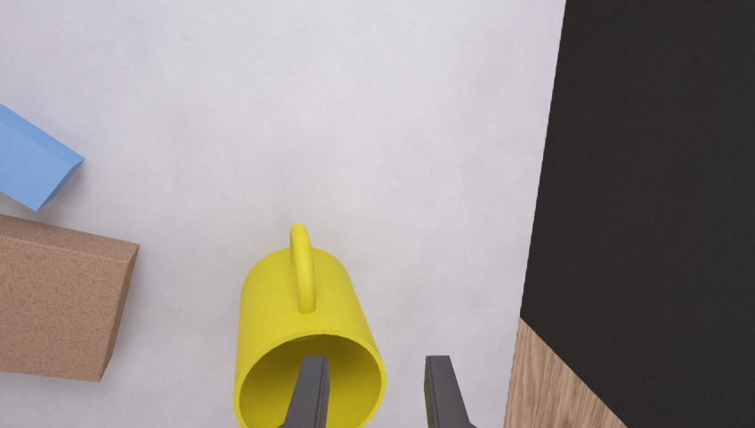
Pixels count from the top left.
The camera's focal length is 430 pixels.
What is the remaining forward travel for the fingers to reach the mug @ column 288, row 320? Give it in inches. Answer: 3.3
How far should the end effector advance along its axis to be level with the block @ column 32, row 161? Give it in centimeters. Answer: 13.1
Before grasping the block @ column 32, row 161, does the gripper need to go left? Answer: yes
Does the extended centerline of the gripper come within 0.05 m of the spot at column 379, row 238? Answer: no
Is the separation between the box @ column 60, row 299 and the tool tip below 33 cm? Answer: yes
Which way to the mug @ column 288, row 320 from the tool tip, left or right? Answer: left
